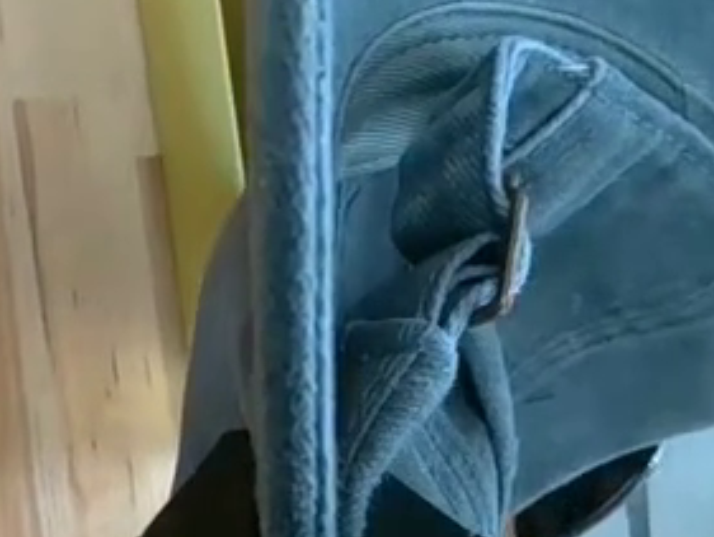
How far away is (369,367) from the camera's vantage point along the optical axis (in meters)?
0.097

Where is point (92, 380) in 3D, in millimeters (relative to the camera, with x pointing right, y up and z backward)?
(-103, -43, -308)

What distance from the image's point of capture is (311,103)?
0.081 m

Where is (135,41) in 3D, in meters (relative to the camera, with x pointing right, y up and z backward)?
(-0.090, 0.091, -0.330)

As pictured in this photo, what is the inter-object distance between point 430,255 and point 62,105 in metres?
0.227

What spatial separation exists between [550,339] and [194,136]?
0.211m

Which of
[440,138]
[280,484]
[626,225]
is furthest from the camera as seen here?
[626,225]

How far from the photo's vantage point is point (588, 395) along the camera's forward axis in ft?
0.592

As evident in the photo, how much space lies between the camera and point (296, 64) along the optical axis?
0.080m

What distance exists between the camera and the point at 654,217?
17.4cm

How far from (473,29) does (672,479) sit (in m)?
2.116

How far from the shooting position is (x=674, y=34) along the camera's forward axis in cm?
18.1

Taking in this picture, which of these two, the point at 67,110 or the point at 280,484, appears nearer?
the point at 280,484

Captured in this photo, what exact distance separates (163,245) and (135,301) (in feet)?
0.086

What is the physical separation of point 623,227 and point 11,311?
8.43 inches

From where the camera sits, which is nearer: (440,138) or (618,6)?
(440,138)

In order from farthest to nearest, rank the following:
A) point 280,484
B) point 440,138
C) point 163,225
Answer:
1. point 163,225
2. point 440,138
3. point 280,484

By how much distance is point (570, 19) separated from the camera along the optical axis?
0.557ft

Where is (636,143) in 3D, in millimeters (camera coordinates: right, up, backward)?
(50, 22, -163)

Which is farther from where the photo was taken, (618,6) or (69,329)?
(69,329)

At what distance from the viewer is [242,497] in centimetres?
8.1

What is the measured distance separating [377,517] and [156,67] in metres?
0.290

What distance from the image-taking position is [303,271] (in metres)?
0.079
